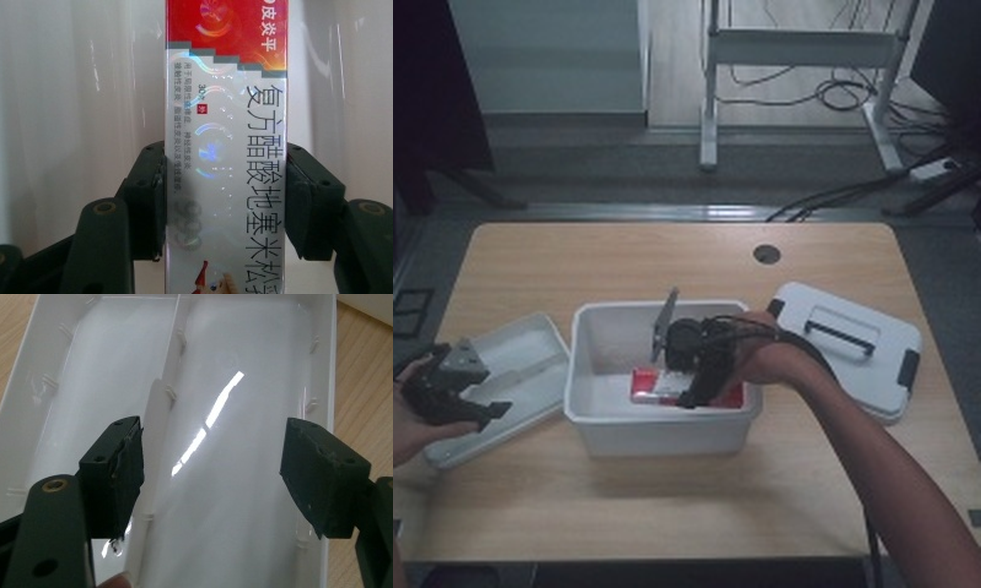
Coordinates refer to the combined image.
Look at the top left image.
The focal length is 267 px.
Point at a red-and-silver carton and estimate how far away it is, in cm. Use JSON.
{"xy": [227, 123], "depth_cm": 8.9}
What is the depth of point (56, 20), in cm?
18.5
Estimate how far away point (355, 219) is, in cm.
6.4
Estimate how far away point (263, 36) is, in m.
0.09
